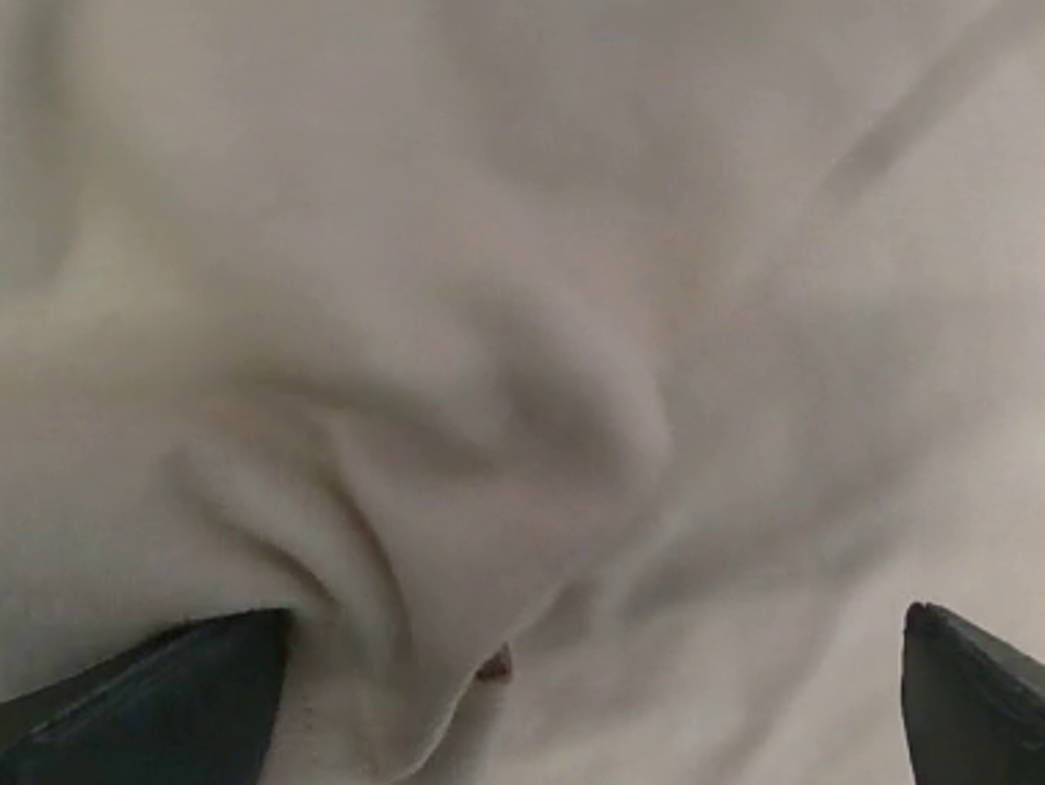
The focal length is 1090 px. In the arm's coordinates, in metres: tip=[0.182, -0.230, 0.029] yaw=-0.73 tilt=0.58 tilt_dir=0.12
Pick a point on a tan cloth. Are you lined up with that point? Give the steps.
Tan cloth: pixel (637, 252)
Where the gripper would land: (561, 586)
Gap right in the picture ~ 0.015 m
Gap up in the picture ~ 0.046 m
Picture right, in the arm's axes = (cos(yaw), sin(yaw)) = (cos(-0.73), sin(-0.73)) = (0.745, -0.667)
Picture up, in the arm's axes = (-sin(yaw), cos(yaw)) = (0.667, 0.745)
Move = gap right * picture right + gap up * picture up = 0.015 * (0.745, -0.667) + 0.046 * (0.667, 0.745) = (0.042, 0.024) m
New position = tip + move = (0.182, -0.230) + (0.042, 0.024) = (0.224, -0.206) m
Length of the move = sqrt(0.042**2 + 0.024**2) = 0.048 m
Lined up (within 0.02 m)? 0.048 >= 0.02, so no
